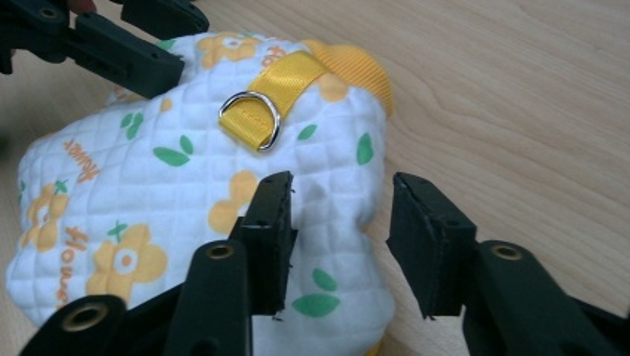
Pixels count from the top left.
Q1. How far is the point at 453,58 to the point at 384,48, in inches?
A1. 1.8 inches

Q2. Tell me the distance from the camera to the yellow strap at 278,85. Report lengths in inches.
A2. 4.7 inches

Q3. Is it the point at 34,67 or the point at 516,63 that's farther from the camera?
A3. the point at 34,67

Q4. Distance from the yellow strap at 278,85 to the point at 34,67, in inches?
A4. 10.4 inches

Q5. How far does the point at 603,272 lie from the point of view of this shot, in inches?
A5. 5.0 inches

